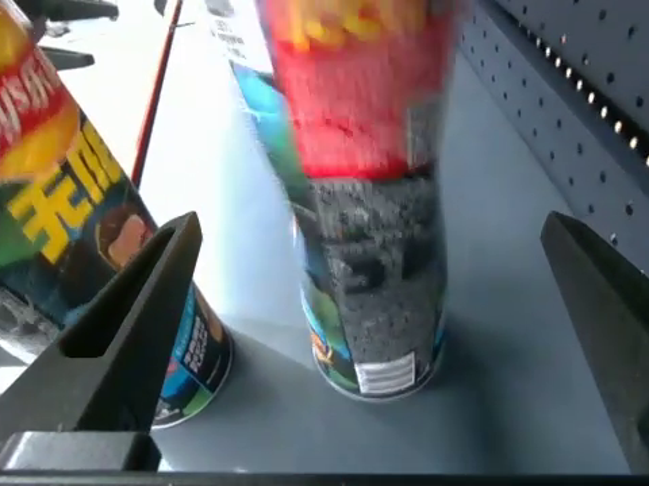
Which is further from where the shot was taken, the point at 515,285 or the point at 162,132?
the point at 162,132

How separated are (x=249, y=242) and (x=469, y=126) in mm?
187

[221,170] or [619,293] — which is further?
[221,170]

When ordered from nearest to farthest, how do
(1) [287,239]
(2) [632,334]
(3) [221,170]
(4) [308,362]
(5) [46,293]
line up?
(2) [632,334] < (5) [46,293] < (4) [308,362] < (1) [287,239] < (3) [221,170]

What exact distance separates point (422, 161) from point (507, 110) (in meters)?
0.267

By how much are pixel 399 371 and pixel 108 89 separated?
43.3 centimetres

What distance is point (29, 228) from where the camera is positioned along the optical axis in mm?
127

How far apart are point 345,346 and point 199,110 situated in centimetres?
31.6

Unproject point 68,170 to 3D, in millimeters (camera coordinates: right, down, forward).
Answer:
(-80, -23, 138)

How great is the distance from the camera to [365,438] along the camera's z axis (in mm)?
201

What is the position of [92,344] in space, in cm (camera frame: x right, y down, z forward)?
(-4.4, 1.9, 8.5)

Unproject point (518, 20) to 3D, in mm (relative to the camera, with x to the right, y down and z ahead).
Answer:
(141, -162, 315)

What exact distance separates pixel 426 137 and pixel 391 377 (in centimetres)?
12.2

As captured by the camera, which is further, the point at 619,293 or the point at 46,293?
the point at 46,293

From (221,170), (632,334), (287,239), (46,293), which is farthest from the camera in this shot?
(221,170)

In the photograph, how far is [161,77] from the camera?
461 mm

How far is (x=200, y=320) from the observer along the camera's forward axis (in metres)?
0.208

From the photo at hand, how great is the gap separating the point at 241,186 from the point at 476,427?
22.5 centimetres

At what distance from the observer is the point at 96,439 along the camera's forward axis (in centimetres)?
6.3

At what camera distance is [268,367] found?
0.232 metres

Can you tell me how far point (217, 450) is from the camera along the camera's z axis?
8.19 inches

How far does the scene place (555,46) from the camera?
279 mm

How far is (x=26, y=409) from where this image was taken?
6.9 cm
